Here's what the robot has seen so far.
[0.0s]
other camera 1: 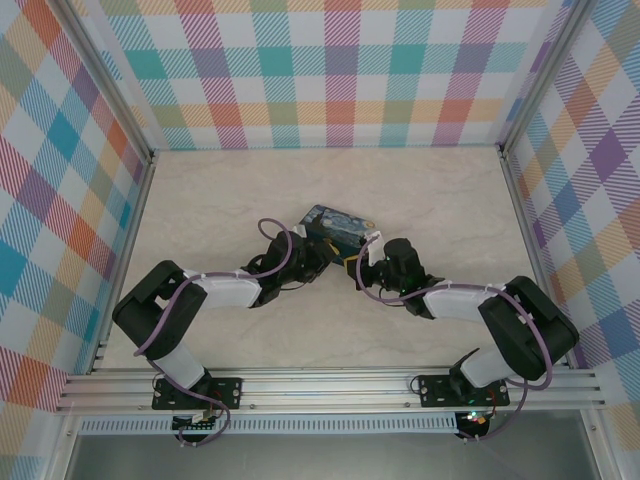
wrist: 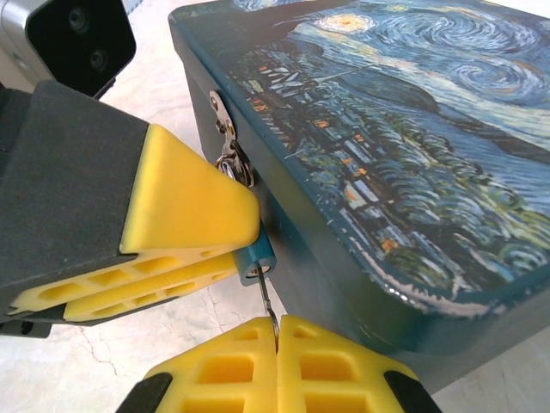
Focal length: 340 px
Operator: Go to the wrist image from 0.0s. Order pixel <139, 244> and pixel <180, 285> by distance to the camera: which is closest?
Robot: pixel <139, 244>
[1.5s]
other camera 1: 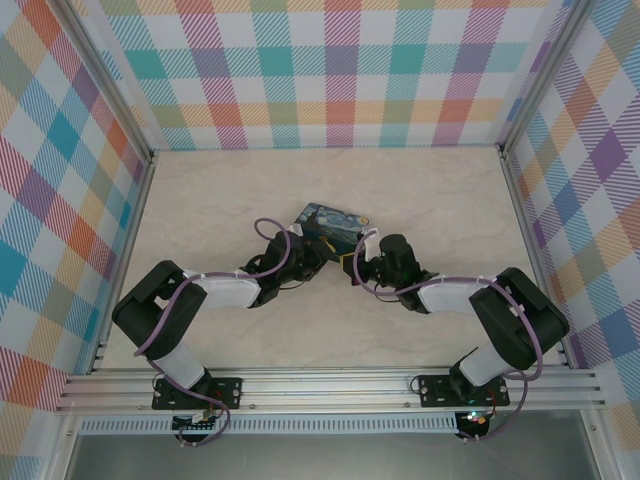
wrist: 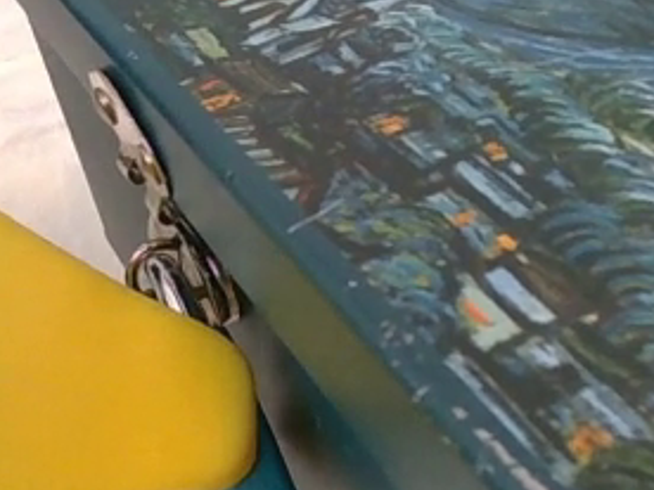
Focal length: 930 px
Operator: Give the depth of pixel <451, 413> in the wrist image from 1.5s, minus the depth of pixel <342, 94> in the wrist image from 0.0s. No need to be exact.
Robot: -36 millimetres
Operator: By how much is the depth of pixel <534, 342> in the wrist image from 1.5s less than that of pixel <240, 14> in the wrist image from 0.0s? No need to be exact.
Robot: 75 millimetres
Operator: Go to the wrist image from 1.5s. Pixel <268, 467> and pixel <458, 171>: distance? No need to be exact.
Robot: about 38 millimetres
